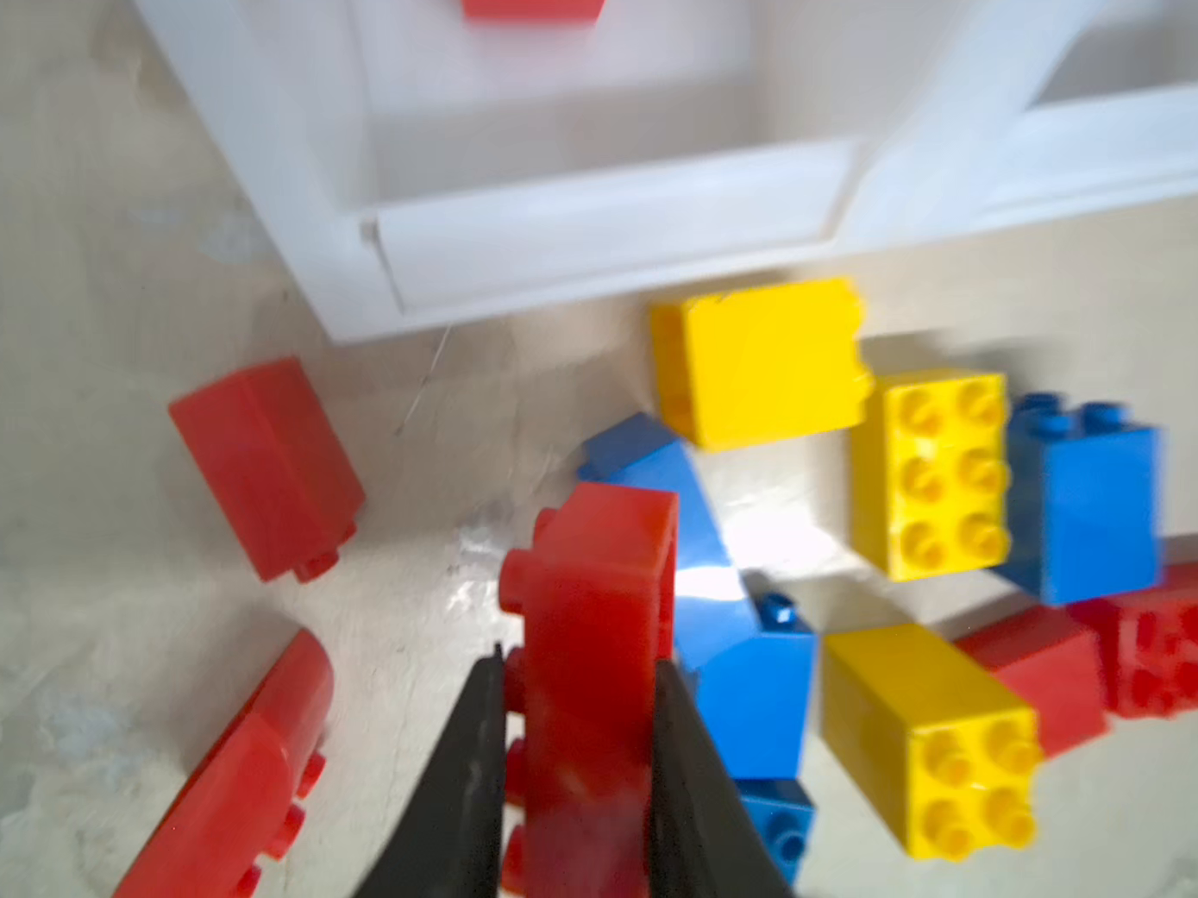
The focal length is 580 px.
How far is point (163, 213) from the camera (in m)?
0.138
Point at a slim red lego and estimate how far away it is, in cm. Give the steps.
Location: (234, 819)
Opposite edges: (202, 759), (300, 826)
Apparent span = sqrt((300 - 202)^2 + (826 - 759)^2) = 119 px
Real span ≈ 2.5 cm
Depth = focal length * real span / apparent span = 580 * 2.5 / 119 = 12.2 cm
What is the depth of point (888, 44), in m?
0.102
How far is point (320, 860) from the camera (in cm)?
15.6
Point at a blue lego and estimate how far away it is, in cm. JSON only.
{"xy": [1079, 459], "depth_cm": 14.1}
